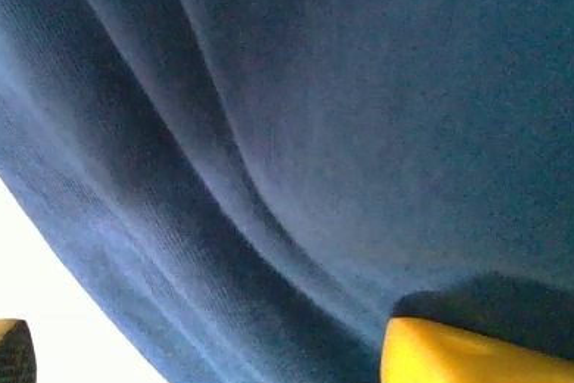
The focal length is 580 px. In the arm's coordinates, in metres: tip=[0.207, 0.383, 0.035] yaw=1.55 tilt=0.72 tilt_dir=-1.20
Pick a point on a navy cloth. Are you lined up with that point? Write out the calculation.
Navy cloth: pixel (308, 47)
Going straight down, the gripper lands at: (284, 260)
Offset right in the image ≈ -0.002 m
Offset up in the image ≈ 0.044 m
Image right, in the arm's axes = (cos(yaw), sin(yaw)) = (cos(1.55), sin(1.55)) = (0.021, 1.000)
Image up, in the arm's axes = (-sin(yaw), cos(yaw)) = (-1.000, 0.021)
Move = offset right · image right + offset up · image up = -0.002 · (0.021, 1.000) + 0.044 · (-1.000, 0.021) = (-0.044, -0.001) m
New position = tip + move = (0.207, 0.383) + (-0.044, -0.001) = (0.163, 0.382) m
Length of the move = √((-0.044)² + (-0.001)²) = 0.044 m
Lined up (within 0.02 m)? 0.044 ≥ 0.02, so no
